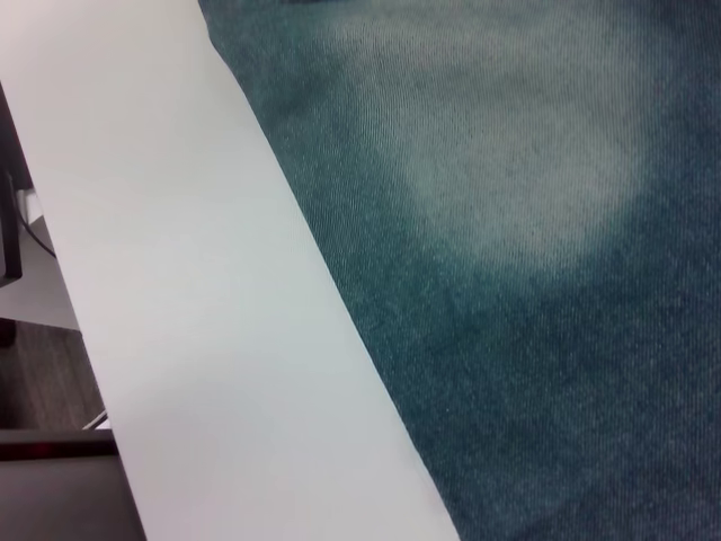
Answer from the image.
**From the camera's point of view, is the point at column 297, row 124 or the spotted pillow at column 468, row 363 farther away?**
Not visible

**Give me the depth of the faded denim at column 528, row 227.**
Approximately 23.1 cm

